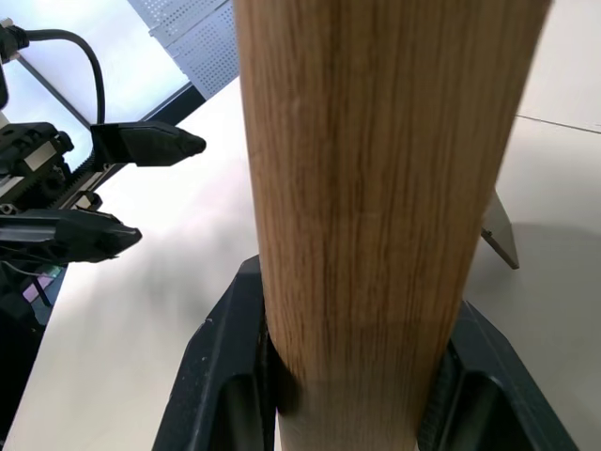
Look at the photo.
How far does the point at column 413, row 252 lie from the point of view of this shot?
approx. 5.1 cm
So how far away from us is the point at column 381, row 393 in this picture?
approx. 6.1 cm
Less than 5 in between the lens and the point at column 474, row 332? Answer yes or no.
yes
